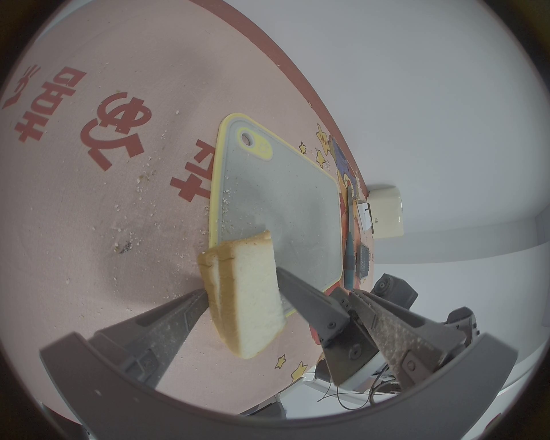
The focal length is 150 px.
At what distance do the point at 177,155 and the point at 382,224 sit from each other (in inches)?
30.78

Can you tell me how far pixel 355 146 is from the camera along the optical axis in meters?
0.45

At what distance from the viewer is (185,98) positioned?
8.1cm

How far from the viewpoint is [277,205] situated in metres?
0.15

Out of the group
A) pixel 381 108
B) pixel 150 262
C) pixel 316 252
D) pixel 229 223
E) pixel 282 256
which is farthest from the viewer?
pixel 381 108

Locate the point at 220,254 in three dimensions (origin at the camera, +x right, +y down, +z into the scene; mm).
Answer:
(-33, 19, 81)

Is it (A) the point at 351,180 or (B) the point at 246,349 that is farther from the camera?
(A) the point at 351,180

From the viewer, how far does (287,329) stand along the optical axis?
5.46 inches

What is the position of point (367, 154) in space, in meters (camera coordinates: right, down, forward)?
(0.327, -0.242, 0.467)

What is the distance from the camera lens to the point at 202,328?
7.9 centimetres

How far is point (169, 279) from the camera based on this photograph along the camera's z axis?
2.81 inches

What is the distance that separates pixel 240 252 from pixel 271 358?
4.94 inches

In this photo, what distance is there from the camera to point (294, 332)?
0.15 m

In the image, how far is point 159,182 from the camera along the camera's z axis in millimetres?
72

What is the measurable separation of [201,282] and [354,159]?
61.0cm

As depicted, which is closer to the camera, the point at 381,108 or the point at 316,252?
the point at 316,252

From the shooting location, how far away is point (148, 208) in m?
0.07

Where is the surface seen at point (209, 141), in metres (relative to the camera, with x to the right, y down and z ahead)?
(-0.051, -0.060, 0.097)

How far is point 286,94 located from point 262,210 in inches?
7.71

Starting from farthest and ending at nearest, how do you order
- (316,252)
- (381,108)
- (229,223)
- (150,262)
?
(381,108) > (316,252) > (229,223) > (150,262)

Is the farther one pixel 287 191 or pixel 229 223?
pixel 287 191

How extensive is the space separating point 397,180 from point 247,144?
71.8 centimetres

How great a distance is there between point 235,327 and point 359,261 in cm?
39.6
